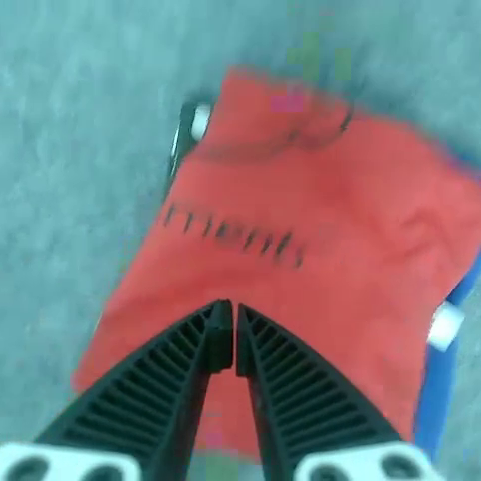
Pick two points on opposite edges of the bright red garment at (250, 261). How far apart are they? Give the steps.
Physical size: about 13.3 cm
Edge pixels: (155, 221), (426, 334)
Apparent size = sqrt((426 - 155)^2 + (334 - 221)^2) = 294 px
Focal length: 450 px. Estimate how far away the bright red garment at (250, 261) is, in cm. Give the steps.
Depth = focal length * physical size / apparent size = 450 * 13.3 / 294 = 20.4 cm
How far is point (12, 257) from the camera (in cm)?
23.1
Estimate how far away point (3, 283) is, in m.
0.230
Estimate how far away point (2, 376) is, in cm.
23.0
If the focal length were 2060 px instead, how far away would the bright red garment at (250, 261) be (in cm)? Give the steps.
Depth = focal length * physical size / apparent size = 2060 * 13.3 / 294 = 93.2 cm
